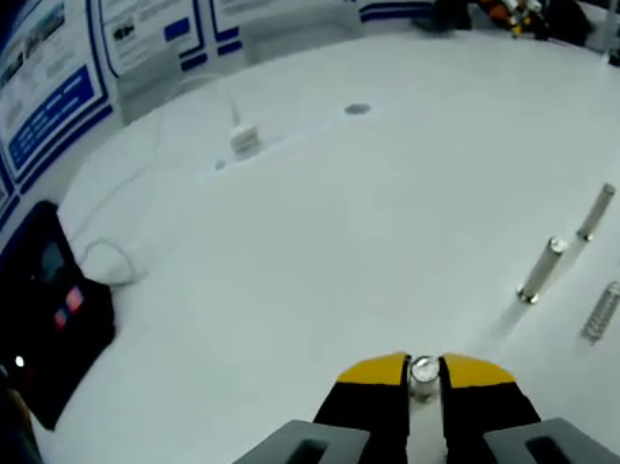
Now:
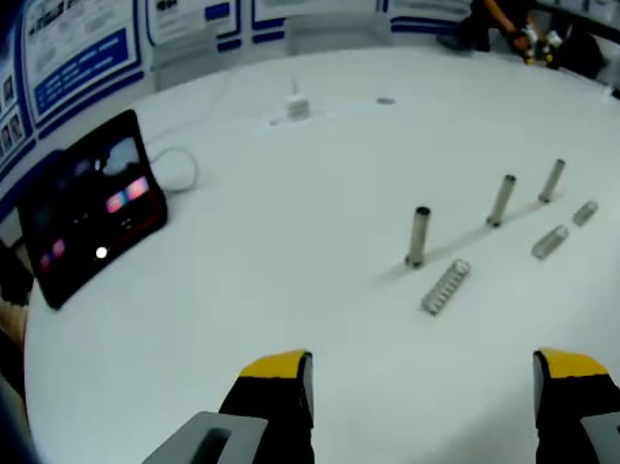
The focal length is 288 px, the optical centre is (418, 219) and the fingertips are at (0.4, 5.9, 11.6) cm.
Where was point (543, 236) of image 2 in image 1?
[598, 300]
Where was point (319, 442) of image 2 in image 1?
out of view
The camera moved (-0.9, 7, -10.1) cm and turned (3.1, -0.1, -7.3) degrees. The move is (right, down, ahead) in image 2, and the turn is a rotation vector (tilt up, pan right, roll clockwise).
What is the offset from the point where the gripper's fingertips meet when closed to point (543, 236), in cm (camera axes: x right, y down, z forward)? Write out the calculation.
In image 1: (598, 300)
Lens distortion: too large to triangulate
Depth ≈ 28.4 cm
Right of the camera ≈ 13.2 cm
Down from the camera ≈ 1.8 cm
From the fingertips = (right, down, depth) − fingertips = (13.2, 1.8, 28.4) − (0.4, 5.9, 11.6) = (12.8, -4.1, 16.8) cm
Is that point where the fingertips would close? no
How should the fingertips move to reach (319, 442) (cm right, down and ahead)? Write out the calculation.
In image 1: out of view, so can't triangulate
Depth ≈ 12.6 cm
Right of the camera ≈ -5.9 cm
Down from the camera ≈ 13.3 cm
From the fingertips = (right, down, depth) − fingertips = (-5.9, 13.3, 12.6) − (0.4, 5.9, 11.6) = (-6.3, 7.4, 1.0) cm
Is that point where the fingertips would close? no
